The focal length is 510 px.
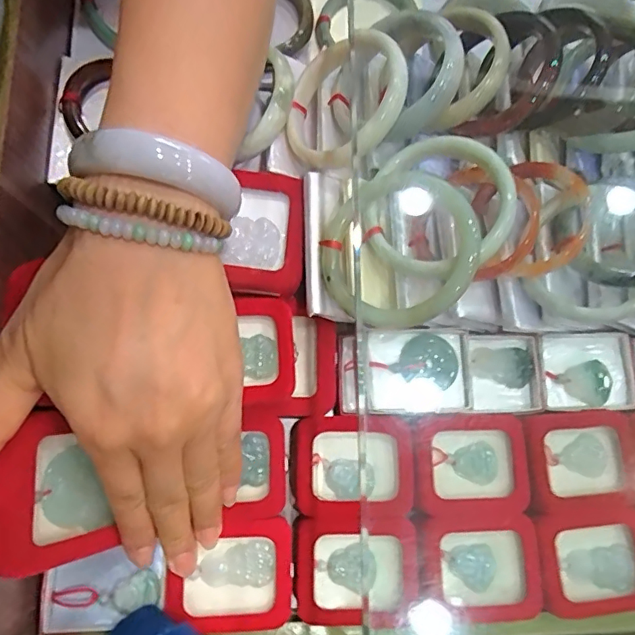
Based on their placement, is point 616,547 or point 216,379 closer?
point 216,379

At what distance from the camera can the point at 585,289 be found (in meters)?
0.30

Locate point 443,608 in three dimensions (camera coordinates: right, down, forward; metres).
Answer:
(0.067, 0.155, 0.271)

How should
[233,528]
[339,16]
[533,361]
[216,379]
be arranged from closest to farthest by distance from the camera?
[216,379] → [233,528] → [533,361] → [339,16]

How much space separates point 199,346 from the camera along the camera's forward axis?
0.21 metres

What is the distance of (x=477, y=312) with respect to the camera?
0.914 feet

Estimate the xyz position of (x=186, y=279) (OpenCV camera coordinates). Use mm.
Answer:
(-52, -15, 202)

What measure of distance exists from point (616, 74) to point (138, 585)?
1.289 feet

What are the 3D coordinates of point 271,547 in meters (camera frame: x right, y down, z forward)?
(-0.025, 0.122, 0.270)

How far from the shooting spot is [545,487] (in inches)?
11.19

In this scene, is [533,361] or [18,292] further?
[533,361]

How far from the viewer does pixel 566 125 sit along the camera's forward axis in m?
0.27

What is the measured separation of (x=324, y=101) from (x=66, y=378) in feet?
0.68

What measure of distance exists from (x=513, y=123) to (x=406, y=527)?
222mm

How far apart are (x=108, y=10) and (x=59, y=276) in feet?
0.73

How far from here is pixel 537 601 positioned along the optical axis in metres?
0.27

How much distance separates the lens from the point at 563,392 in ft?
1.01

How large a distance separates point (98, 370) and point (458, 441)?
0.19 metres

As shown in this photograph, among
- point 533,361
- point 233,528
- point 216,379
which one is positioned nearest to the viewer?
point 216,379

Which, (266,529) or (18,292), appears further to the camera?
(266,529)

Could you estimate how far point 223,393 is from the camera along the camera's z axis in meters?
0.22

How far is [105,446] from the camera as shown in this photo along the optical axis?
201 millimetres

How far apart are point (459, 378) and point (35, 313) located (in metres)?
0.21
